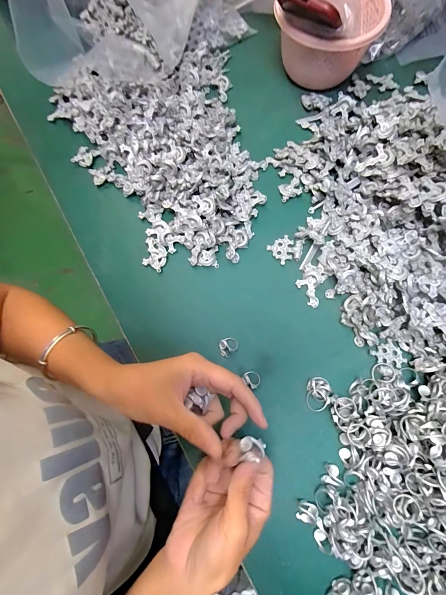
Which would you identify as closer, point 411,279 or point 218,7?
point 411,279

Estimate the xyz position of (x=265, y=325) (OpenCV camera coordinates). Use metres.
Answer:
(0.053, 0.036, 0.369)

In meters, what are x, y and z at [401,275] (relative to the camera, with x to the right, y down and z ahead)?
(0.200, -0.024, 0.330)

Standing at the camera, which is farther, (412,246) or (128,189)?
(128,189)

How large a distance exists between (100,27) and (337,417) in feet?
2.180

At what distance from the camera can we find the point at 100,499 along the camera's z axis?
0.242 meters

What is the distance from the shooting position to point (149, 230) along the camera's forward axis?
0.398m

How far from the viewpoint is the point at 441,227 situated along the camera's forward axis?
32.2cm

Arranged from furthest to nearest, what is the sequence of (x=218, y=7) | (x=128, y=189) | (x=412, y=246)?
(x=218, y=7), (x=128, y=189), (x=412, y=246)

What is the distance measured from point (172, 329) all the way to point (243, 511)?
213 millimetres

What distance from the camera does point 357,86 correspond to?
1.521 ft

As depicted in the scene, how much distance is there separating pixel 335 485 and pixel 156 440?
237mm

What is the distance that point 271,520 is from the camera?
0.984ft

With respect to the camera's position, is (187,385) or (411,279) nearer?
(187,385)

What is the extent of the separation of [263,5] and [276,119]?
9.67 inches

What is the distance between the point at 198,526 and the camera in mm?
234

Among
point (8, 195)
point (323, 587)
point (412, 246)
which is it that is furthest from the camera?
point (8, 195)

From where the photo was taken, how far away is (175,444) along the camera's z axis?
40.9cm

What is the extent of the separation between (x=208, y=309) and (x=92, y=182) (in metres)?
0.254

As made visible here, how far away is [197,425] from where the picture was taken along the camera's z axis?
22.4 centimetres

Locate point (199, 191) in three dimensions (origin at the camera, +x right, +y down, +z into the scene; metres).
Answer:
(-0.030, -0.138, 0.394)

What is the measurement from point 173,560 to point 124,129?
491 mm

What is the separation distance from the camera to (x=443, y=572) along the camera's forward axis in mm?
266
